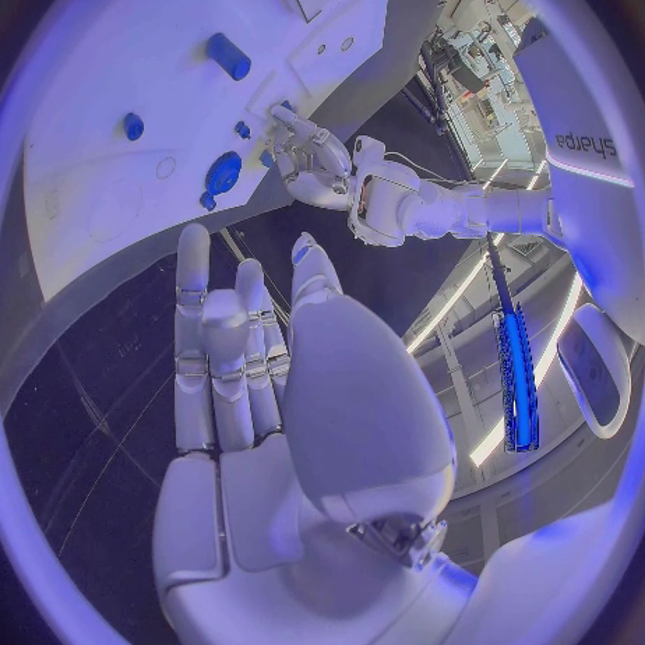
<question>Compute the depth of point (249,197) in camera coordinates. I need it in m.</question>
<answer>0.39 m</answer>
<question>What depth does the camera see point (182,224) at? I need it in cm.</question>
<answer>23 cm</answer>
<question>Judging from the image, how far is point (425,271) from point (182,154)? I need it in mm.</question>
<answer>1469 mm</answer>
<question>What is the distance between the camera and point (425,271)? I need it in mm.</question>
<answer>1270 mm</answer>
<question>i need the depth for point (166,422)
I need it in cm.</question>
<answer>52 cm</answer>
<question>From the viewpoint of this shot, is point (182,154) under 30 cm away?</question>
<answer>yes</answer>
